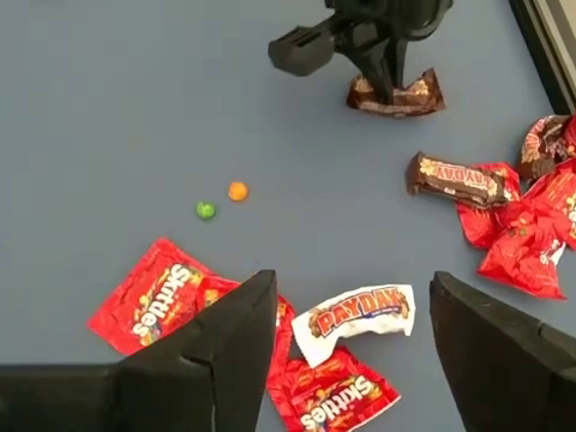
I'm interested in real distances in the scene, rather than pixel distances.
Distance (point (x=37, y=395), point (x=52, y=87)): 39.6 cm
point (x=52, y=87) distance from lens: 36.1 cm
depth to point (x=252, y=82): 38.0 cm
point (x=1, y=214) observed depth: 32.0 cm
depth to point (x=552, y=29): 41.9 cm
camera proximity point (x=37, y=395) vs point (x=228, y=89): point (x=37, y=395)
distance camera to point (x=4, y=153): 33.7 cm
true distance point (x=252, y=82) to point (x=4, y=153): 21.8 cm
